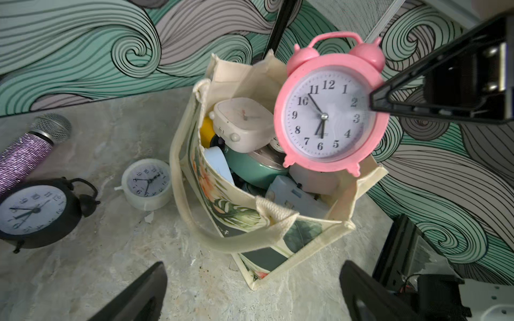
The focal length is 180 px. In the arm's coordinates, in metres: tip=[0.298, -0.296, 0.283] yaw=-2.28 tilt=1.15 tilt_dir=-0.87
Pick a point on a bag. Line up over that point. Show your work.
Bag: at (314, 250)
Where the gripper would land: (198, 297)
Error right in the picture ≈ 0.097 m
Error up in the picture ≈ 0.032 m
Picture right, in the arm's axes = (cos(yaw), sin(yaw)) = (cos(-2.28), sin(-2.28)) = (-0.651, -0.759)
Picture up, in the arm's axes = (-sin(yaw), cos(yaw)) = (0.759, -0.651)
Move = error right × picture right + error up × picture up = 0.097 × (-0.651, -0.759) + 0.032 × (0.759, -0.651) = (-0.039, -0.094) m
Goal = tip + move = (0.298, -0.296) + (-0.039, -0.094) = (0.259, -0.390) m
Length of the move = √((-0.039)² + (-0.094)²) = 0.102 m
Lined up before moving (within 0.02 m)? 0.102 ≥ 0.02, so no
